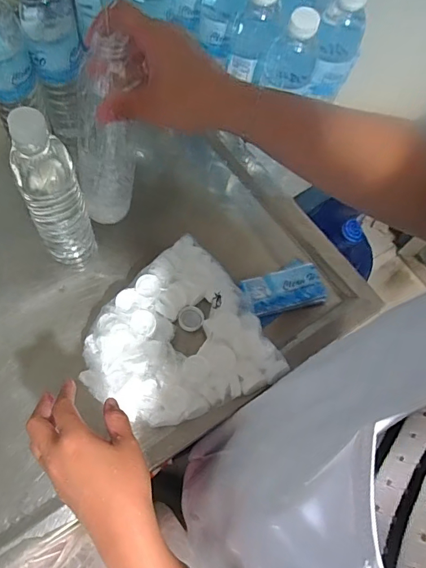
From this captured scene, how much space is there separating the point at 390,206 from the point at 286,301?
0.547 feet

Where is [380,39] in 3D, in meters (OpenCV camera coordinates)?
(0.335, -0.491, 1.053)

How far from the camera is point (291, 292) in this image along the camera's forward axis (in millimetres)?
553

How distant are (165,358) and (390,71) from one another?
0.941m

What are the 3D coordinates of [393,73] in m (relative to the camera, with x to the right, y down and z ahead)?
(0.387, -0.446, 1.108)

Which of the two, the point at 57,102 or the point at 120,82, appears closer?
the point at 120,82

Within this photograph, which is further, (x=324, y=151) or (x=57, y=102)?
(x=57, y=102)

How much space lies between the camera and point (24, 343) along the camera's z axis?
0.491 m

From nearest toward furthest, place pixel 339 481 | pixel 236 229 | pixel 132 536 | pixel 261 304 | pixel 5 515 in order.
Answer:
1. pixel 339 481
2. pixel 132 536
3. pixel 5 515
4. pixel 261 304
5. pixel 236 229

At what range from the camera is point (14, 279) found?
0.525 meters

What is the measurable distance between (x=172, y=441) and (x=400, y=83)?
3.342 ft

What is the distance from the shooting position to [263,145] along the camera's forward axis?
42.1cm

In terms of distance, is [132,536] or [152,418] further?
[152,418]

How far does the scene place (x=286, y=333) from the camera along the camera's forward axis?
53.8cm

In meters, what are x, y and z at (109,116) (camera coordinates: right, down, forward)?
(-0.094, -0.142, 0.390)

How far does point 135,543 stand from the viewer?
254mm

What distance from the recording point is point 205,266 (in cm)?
53.4

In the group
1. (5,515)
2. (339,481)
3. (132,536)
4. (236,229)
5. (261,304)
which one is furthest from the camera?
(236,229)

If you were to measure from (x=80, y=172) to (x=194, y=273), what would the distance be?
173 mm

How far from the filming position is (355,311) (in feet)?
1.840

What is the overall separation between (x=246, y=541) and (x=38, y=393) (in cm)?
31.6

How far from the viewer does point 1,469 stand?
1.398ft

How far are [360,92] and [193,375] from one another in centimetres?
95.2
